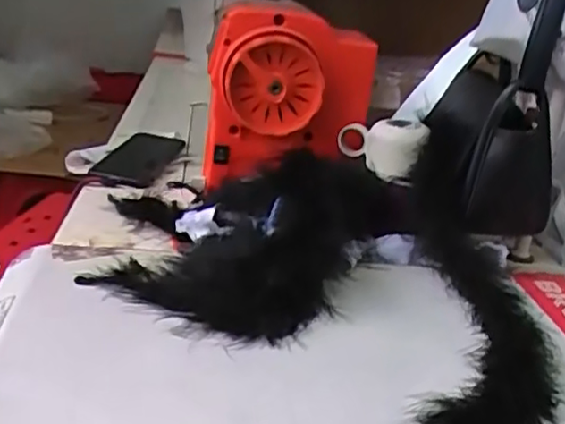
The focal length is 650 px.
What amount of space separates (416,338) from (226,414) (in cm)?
17.3

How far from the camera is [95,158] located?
881 mm

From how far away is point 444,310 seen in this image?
0.545m

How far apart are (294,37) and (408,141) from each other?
153 mm

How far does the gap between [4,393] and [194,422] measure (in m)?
0.116

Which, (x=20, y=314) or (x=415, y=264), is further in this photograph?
(x=415, y=264)

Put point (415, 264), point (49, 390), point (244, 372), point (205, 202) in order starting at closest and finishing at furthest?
point (49, 390) < point (244, 372) < point (415, 264) < point (205, 202)

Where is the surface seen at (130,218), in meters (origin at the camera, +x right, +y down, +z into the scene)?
(-0.163, 0.007, 0.704)

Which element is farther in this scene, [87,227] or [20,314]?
[87,227]

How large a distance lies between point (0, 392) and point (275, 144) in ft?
1.294

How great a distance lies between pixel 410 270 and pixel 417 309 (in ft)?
0.262

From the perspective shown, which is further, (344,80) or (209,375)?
(344,80)

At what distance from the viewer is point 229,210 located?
683 mm

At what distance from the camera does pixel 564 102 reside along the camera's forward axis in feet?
2.185

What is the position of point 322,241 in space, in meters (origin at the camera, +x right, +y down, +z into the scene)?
(0.032, 0.024, 0.527)

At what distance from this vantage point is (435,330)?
513 mm

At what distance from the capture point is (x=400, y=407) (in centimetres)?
40.3

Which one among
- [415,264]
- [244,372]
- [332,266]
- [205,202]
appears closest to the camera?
[244,372]

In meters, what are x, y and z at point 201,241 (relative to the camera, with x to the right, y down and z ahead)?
(-0.075, 0.028, 0.609)

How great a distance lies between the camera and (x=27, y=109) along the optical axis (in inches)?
75.74

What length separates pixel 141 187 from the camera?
2.567ft

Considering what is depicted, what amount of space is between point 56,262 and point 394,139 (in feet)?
1.113

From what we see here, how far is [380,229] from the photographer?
0.656m
